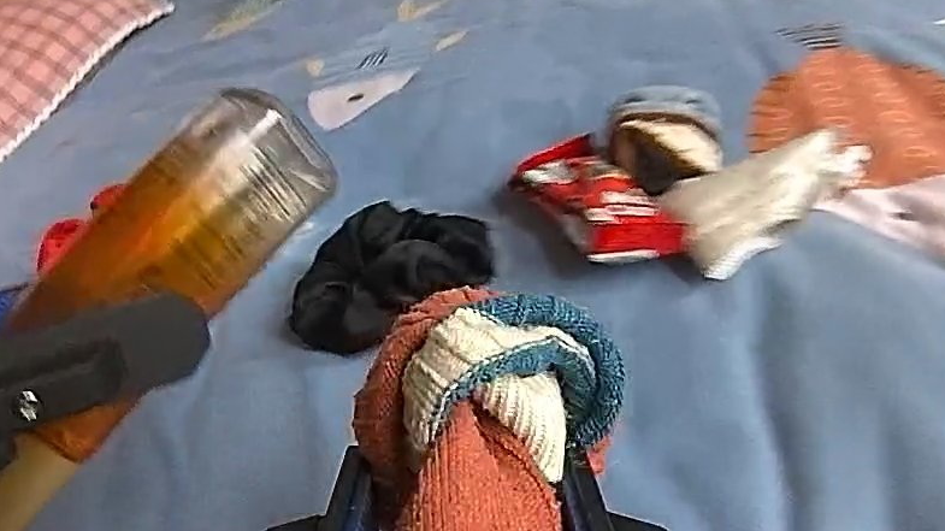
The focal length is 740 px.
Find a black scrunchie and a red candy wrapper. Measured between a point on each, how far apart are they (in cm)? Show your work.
Black scrunchie: pixel (394, 275), depth ~ 28.3 cm
Red candy wrapper: pixel (600, 200), depth ~ 28.3 cm
Offset in the image plane ~ 8.5 cm
Depth offset = 28.3 - 28.3 = 0.0 cm
Total distance = sqrt(offset in the image plane**2 + depth offset**2) = sqrt(8.5**2 + 0.0**2) = 8.5 cm
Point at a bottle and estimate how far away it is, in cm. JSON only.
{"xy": [188, 224], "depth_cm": 13.9}
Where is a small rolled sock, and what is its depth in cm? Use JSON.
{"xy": [656, 130], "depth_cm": 30.3}
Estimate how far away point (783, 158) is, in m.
0.275
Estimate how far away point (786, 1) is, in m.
0.435
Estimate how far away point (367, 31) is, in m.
0.585
